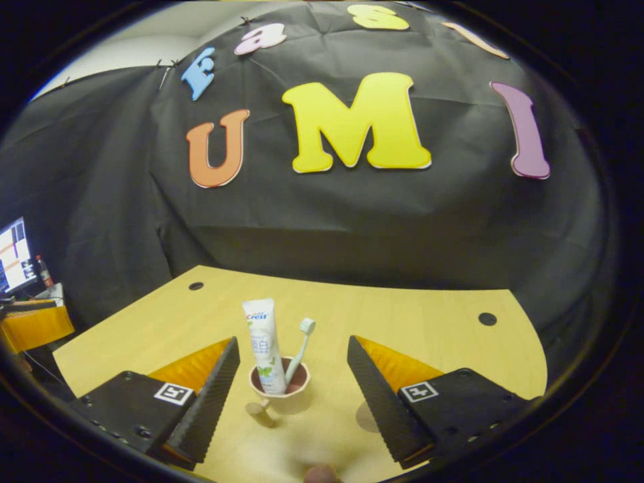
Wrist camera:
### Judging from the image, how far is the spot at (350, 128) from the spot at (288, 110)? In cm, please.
21.7

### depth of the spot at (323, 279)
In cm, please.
69.9

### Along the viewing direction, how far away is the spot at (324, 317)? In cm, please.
43.4

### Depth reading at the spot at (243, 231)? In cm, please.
71.7

